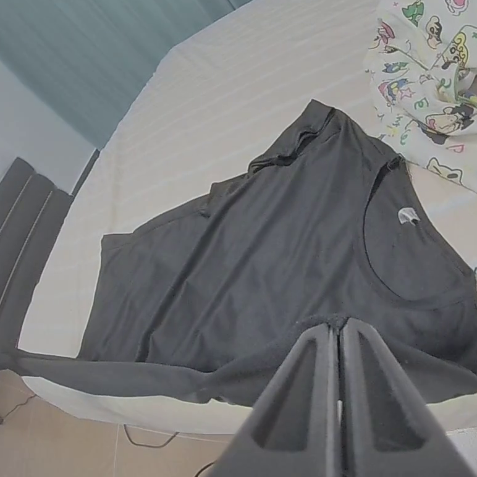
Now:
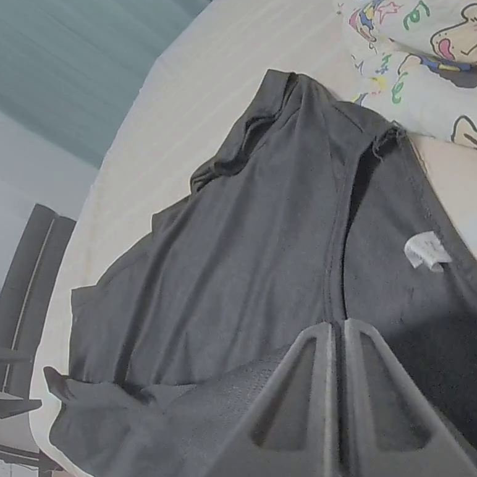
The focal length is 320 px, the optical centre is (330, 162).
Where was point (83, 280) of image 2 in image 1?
[110, 229]
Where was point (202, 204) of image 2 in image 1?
[258, 181]
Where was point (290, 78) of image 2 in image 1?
[331, 111]
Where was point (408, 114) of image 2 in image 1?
[407, 151]
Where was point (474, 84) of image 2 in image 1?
[442, 142]
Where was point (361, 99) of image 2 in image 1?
[381, 137]
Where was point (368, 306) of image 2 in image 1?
[376, 240]
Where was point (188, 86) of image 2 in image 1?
[224, 87]
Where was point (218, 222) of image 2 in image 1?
[275, 194]
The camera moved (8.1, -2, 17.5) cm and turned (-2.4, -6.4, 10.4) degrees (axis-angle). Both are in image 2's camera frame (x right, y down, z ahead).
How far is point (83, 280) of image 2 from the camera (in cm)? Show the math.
Same point in image 1: (110, 229)
Lens distortion: too large to triangulate
Depth ~ 49.6 cm
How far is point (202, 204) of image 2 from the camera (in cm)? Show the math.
Same point in image 1: (258, 181)
Lens distortion: too large to triangulate
Depth ~ 31.1 cm
